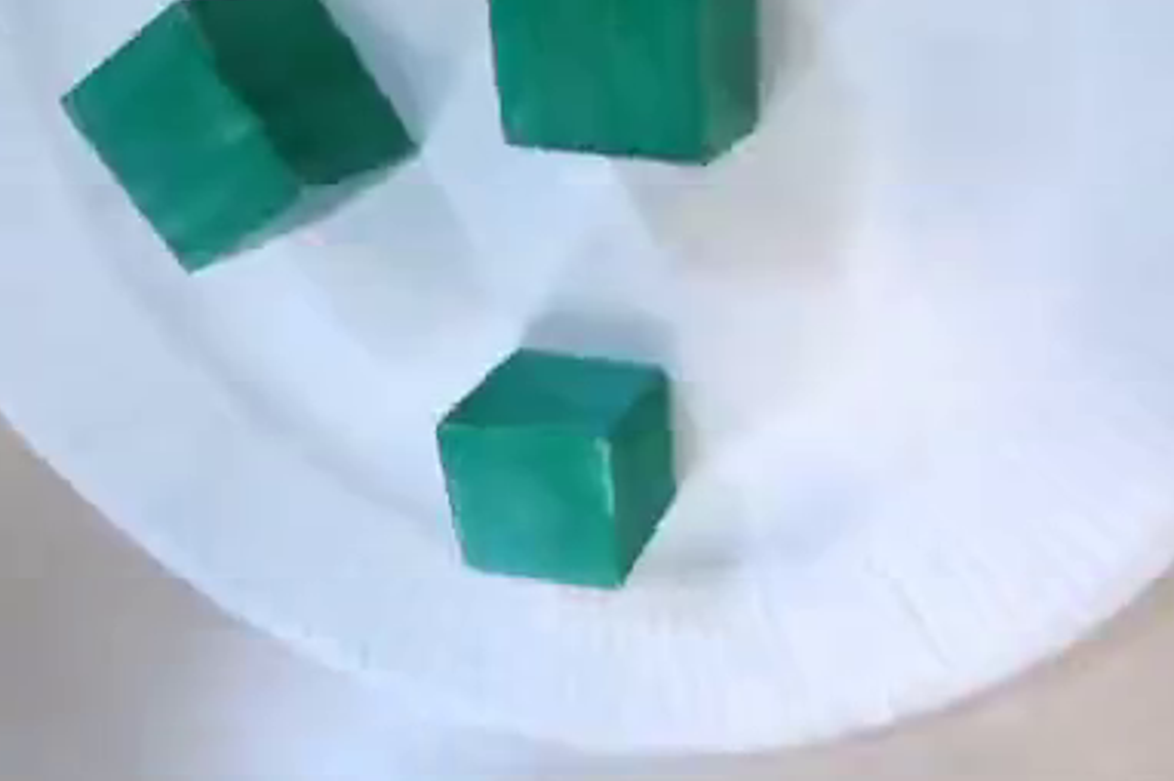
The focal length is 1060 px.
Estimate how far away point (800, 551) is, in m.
0.145
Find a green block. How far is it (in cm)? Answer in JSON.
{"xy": [238, 118], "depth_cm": 10.9}
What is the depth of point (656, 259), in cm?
13.0
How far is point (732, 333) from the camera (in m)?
0.133
